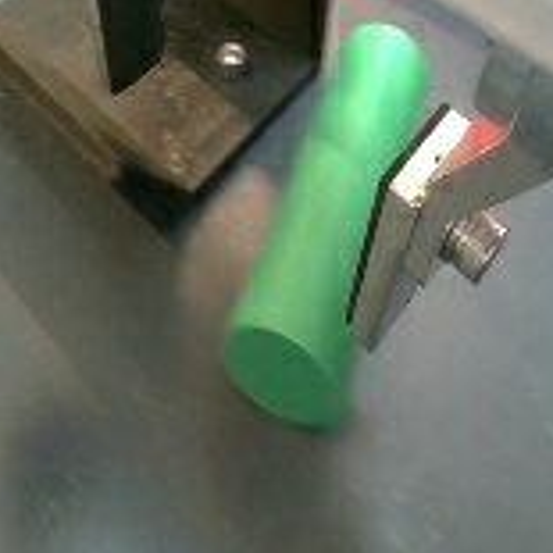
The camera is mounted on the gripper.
A straight line from the point at <322, 233> to the fixture near <180, 55> would be 10.1 centimeters long.
The point at <319, 144> sits 16.6 centimeters from the camera.
Of the peg near <322, 215> and the fixture near <180, 55>, the lower depth value goes to the peg.
The point at <151, 308> is at a depth of 17.1 centimeters.
